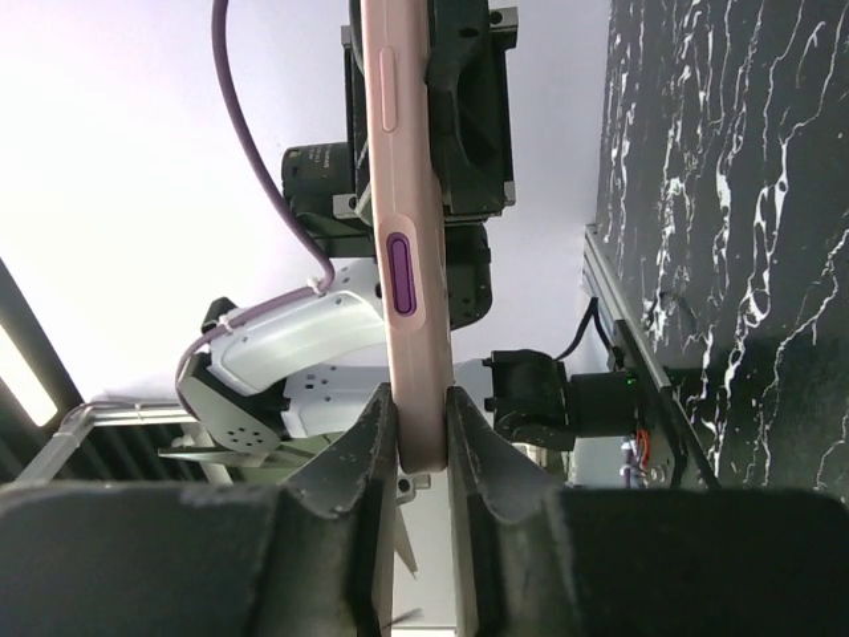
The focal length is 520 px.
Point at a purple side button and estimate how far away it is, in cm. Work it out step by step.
Location: (399, 244)
Edges: (397, 232), (406, 317)
Span in pixels = √((406 − 397)² + (317 − 232)²) = 85 px
Real span ≈ 2.0 cm
Distance = focal length × real span / span in pixels = 520 × 2.0 / 85 = 12.2 cm
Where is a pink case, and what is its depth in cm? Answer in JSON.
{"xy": [405, 186], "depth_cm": 11.9}
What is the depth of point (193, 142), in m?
0.687
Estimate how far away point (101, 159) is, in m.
0.705
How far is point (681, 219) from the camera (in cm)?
38.6
